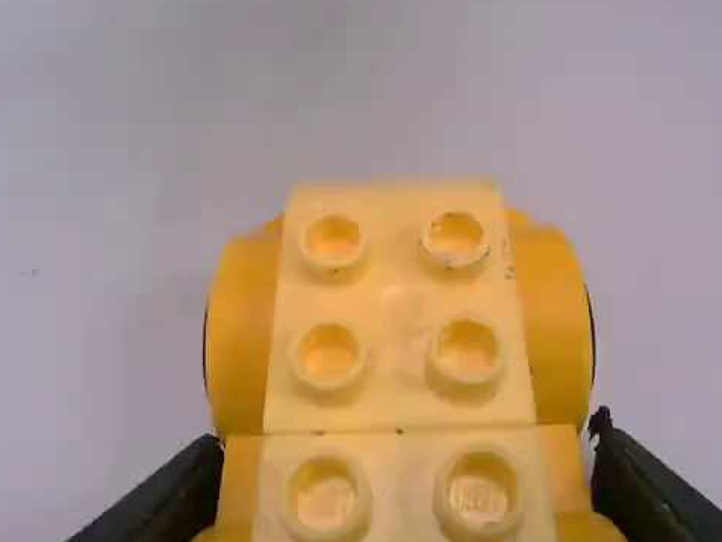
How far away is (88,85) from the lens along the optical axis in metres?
0.181

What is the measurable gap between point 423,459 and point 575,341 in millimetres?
30

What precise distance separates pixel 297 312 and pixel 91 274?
89 millimetres

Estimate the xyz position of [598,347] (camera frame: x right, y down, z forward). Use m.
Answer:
(0.048, 0.015, 0.116)

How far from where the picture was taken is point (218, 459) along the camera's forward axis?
0.085 meters

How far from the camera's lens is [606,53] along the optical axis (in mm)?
163

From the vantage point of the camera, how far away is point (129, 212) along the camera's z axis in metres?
0.151

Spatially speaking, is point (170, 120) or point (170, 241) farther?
point (170, 120)

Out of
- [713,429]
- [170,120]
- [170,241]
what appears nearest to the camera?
[713,429]

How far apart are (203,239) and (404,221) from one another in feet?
0.263

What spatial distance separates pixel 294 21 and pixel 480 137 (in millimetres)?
78

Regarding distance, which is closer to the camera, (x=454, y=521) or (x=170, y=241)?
(x=454, y=521)

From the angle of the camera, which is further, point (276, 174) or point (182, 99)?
point (182, 99)

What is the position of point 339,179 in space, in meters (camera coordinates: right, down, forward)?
(-0.005, -0.023, 0.148)

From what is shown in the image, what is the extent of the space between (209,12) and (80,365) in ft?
0.406

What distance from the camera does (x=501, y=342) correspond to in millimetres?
66

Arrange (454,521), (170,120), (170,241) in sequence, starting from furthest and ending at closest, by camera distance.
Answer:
1. (170,120)
2. (170,241)
3. (454,521)

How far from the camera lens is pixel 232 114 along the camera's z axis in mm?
166

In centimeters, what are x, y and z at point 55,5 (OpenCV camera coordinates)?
(-10.5, -9.1, 20.7)

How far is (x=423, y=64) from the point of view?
169mm

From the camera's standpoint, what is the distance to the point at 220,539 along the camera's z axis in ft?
0.225

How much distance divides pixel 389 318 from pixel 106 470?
0.076 metres

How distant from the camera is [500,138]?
15.0cm
